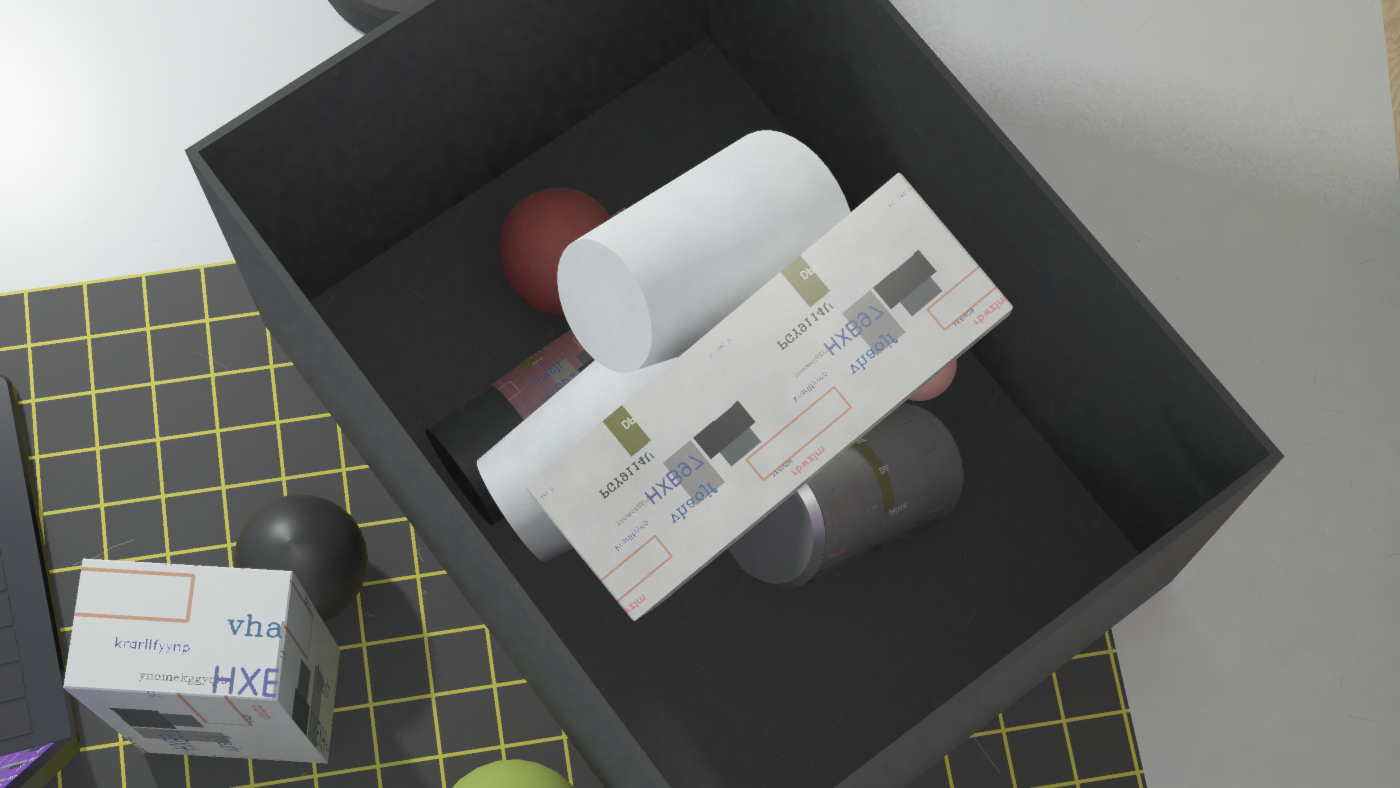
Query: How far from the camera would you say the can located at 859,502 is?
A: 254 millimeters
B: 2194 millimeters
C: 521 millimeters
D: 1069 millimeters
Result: D
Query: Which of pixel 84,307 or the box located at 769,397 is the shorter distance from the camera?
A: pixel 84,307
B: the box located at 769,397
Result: B
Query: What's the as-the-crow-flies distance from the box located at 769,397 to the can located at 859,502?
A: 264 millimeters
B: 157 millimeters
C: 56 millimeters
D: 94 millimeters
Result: B
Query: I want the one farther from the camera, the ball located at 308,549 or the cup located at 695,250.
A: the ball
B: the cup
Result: A
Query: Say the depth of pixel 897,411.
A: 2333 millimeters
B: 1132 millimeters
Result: B
